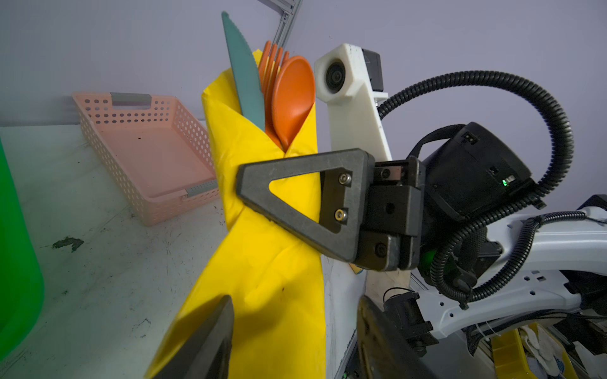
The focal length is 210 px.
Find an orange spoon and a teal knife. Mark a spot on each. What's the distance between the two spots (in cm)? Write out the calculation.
Orange spoon: pixel (292, 94), depth ~ 12.4 cm
Teal knife: pixel (245, 72), depth ~ 10.8 cm
Difference across the image ~ 2.4 cm
Depth difference = 12.4 - 10.8 = 1.6 cm
Straight-line distance = sqrt(difference across the image**2 + depth difference**2) = sqrt(2.4**2 + 1.6**2) = 2.9 cm
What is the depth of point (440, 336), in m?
0.35
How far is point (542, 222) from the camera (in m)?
0.23
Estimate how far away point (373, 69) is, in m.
0.16
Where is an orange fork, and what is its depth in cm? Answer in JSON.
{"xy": [270, 63], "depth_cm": 11.7}
